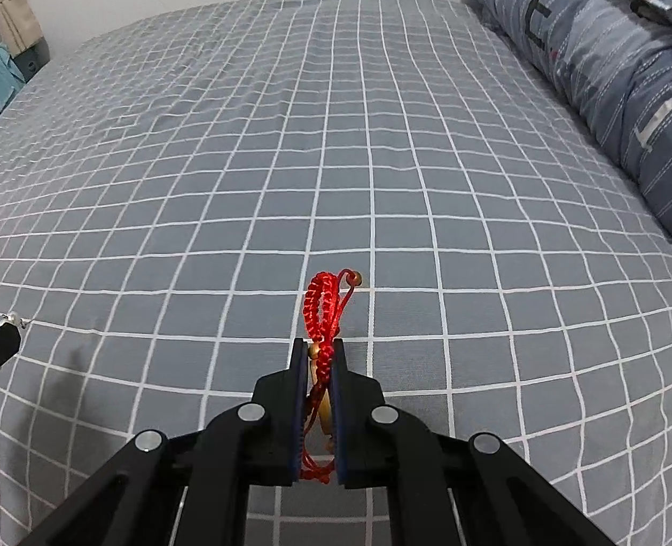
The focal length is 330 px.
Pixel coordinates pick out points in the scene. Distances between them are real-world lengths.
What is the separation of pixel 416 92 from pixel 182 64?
1.536ft

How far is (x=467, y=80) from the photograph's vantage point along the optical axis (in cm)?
44.8

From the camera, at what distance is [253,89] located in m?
0.427

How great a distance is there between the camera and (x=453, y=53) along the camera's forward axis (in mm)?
506

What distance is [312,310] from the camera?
131mm

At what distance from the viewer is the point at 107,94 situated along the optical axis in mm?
481

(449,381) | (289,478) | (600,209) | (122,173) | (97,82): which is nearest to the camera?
(289,478)

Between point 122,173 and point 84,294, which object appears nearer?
point 84,294

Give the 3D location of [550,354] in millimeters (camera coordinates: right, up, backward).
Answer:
(151, -57, -190)

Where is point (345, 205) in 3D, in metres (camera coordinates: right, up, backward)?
(0.009, 0.058, -0.280)

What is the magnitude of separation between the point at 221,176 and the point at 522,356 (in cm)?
30.8

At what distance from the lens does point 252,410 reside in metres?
0.073

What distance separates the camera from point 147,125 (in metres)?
0.384

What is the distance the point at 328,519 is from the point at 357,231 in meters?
0.206

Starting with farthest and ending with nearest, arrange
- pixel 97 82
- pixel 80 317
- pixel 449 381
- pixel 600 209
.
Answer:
pixel 97 82 > pixel 600 209 > pixel 80 317 > pixel 449 381

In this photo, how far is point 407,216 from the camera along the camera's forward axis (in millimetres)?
271

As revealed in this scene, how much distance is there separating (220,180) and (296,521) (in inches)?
11.58

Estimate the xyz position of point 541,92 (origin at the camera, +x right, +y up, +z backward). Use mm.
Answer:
(392, 336, -460)

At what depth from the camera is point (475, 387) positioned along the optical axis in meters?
0.183

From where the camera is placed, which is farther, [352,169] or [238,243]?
[352,169]

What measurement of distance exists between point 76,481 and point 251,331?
172 mm

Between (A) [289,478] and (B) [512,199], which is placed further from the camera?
(B) [512,199]

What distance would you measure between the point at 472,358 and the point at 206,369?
17.0cm
